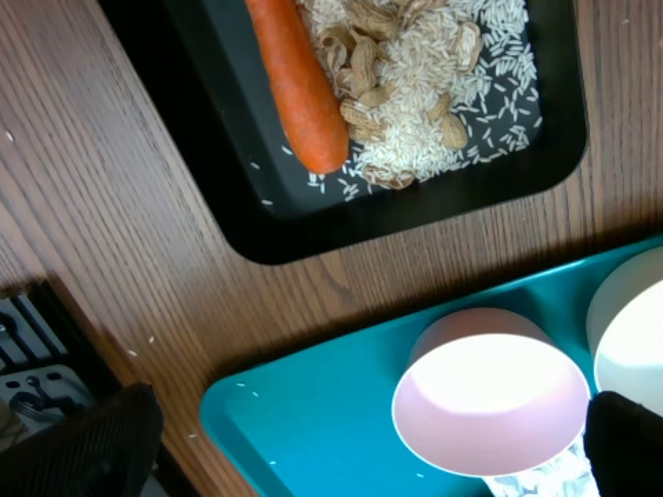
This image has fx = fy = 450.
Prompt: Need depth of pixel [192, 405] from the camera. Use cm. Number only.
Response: 36.9

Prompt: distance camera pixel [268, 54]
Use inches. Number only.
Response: 8.4

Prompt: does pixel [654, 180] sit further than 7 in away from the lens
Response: Yes

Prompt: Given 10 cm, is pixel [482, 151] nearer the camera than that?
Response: No

